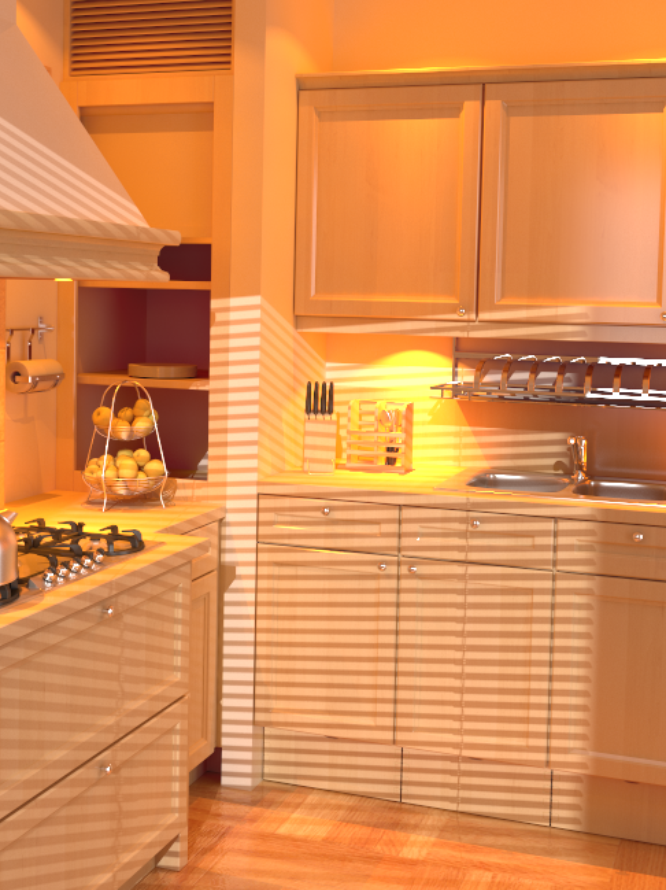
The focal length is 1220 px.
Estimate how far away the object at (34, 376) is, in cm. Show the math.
Edges: (6, 377), (64, 374)
Physical span ~ 17.3 cm
Span in pixels = sqrt((64 - 6)**2 + (377 - 374)**2) = 58 px
Distance = focal length * physical span / span in pixels = 1220 * 17.3 / 58 = 363.9 cm
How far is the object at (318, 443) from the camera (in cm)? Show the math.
Edges: (321, 414), (319, 472)
Physical span ~ 18.7 cm
Span in pixels = sqrt((321 - 319)**2 + (472 - 414)**2) = 58 px
Distance = focal length * physical span / span in pixels = 1220 * 18.7 / 58 = 393.3 cm
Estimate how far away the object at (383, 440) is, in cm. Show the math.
Edges: (380, 400), (380, 472)
Physical span ~ 23.5 cm
Span in pixels = 472 - 400 = 72 px
Distance = focal length * physical span / span in pixels = 1220 * 23.5 / 72 = 398.2 cm
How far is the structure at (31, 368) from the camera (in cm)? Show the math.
Edges: (42, 315), (42, 391)
Physical span ~ 22.6 cm
Span in pixels = 391 - 315 = 76 px
Distance = focal length * physical span / span in pixels = 1220 * 22.6 / 76 = 362.8 cm
